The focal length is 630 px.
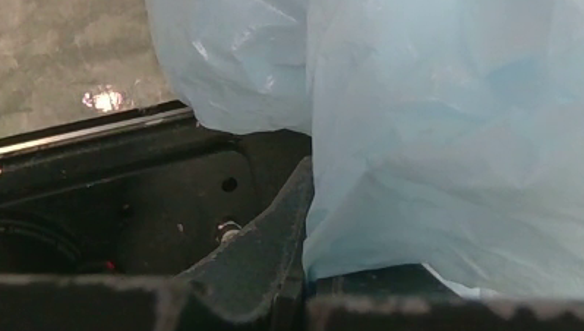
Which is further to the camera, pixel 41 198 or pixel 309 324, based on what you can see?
pixel 41 198

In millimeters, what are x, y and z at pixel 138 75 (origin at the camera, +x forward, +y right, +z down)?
(241, -57, -34)

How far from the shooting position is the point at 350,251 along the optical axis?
0.09 m

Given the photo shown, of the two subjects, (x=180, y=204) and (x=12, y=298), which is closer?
(x=12, y=298)

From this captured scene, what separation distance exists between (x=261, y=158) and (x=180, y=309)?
221 mm

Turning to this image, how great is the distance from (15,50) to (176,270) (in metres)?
0.10

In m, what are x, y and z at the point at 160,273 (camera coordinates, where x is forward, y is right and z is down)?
(0.264, -0.052, 0.042)

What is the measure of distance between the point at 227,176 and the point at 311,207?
154mm

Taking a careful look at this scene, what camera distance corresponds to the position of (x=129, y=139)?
9.66 inches

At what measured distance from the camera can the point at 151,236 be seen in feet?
0.85

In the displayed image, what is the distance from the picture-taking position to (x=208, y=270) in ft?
0.28

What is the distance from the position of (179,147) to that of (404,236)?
168mm

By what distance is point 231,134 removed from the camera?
0.24 metres

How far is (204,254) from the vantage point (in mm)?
265

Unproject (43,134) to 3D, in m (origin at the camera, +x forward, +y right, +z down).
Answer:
(0.238, -0.089, -0.012)

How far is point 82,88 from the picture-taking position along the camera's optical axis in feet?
0.78

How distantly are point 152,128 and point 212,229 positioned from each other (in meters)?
0.05

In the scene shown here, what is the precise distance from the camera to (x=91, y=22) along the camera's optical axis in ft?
0.75

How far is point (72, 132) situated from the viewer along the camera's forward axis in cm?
24.1

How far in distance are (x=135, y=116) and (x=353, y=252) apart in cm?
17.3
